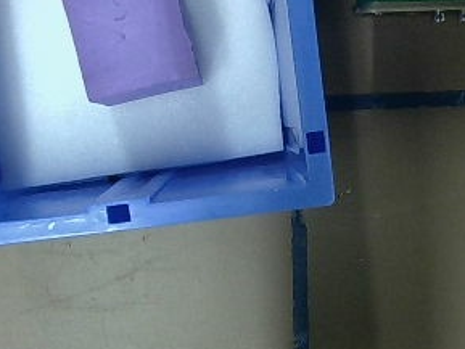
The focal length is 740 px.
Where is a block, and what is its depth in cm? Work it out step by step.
Pixel: (134, 45)
Opposite edges: (75, 51), (186, 22)
Size in the image = √((186 - 75)² + (51 - 22)²) = 115 px
True size ≈ 5.8 cm
Depth = focal length · true size / size in the image = 740 · 5.8 / 115 = 37.3 cm
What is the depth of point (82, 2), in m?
0.37
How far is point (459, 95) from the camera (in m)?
0.47
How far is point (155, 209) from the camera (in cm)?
34.5
